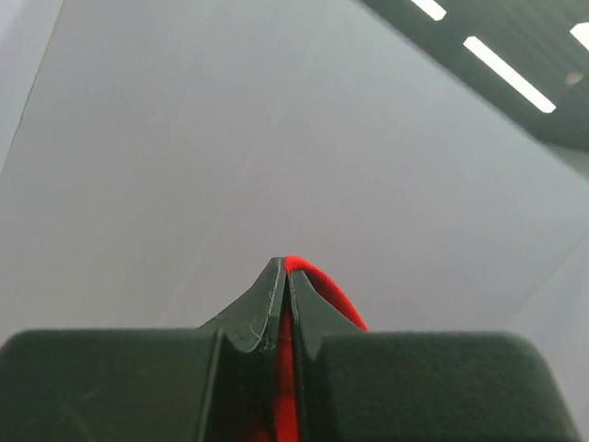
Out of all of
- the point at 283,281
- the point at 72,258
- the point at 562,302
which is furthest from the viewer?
the point at 562,302

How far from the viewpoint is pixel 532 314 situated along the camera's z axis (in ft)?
3.364

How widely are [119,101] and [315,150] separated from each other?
374mm

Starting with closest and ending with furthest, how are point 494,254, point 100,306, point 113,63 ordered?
point 113,63 < point 100,306 < point 494,254

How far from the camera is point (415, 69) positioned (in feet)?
2.470

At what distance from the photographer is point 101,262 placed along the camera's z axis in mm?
741

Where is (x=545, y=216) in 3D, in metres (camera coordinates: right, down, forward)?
(0.620, -0.012, 0.910)

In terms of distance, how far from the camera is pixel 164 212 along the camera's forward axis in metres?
0.729

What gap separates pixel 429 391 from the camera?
0.097 ft

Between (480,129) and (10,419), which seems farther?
(480,129)

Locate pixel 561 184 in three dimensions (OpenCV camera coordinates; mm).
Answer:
(646, -88, 892)

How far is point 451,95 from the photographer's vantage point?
785 millimetres

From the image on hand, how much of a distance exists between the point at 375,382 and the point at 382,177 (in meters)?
0.796

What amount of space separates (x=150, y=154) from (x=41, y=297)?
0.387 m

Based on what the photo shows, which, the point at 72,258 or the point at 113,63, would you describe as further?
the point at 72,258

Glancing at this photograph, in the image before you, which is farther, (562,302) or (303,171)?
(562,302)

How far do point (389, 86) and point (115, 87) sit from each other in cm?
51.9

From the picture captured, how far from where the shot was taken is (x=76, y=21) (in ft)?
1.917

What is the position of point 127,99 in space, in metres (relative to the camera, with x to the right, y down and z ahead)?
(-0.296, -0.215, 0.642)

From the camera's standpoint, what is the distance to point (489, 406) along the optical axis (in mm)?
29

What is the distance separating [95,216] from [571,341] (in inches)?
48.97

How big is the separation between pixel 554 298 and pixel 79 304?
1198 mm

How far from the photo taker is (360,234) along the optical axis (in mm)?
829
